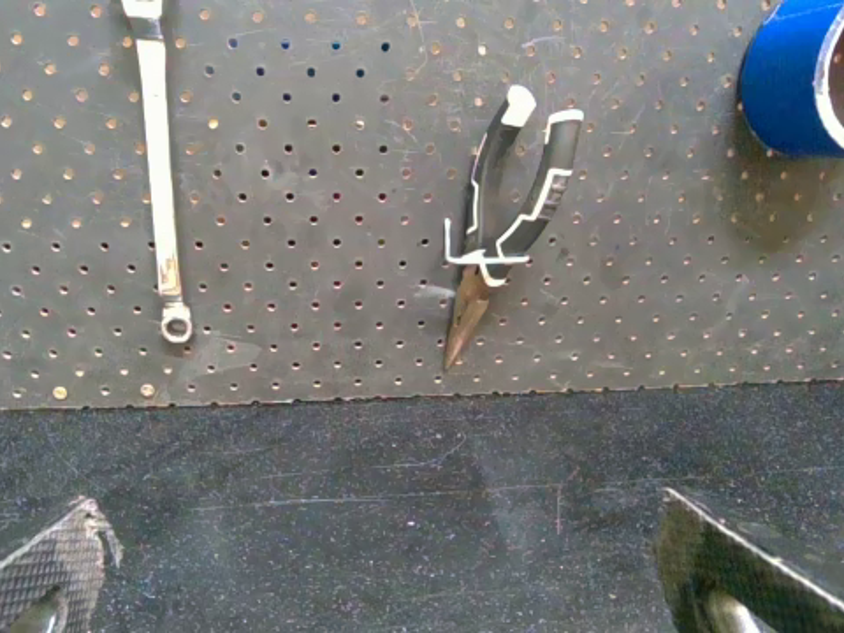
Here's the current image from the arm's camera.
To center the tape roll on the tool axis, the gripper moves 21.1 centimetres right and 4.8 centimetres up.
By my estimate, the pliers at (x=487, y=247) are 32.9 centimetres from the camera.
The forward distance from the fingertips along the gripper's pointing direction to the wrench is 22.3 centimetres.
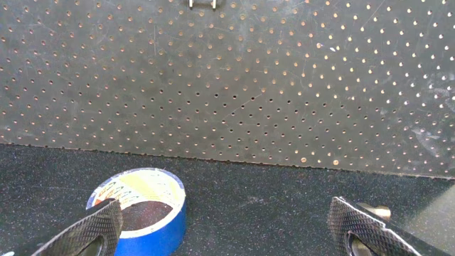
By my estimate, the tape roll is 28.1 centimetres from the camera.
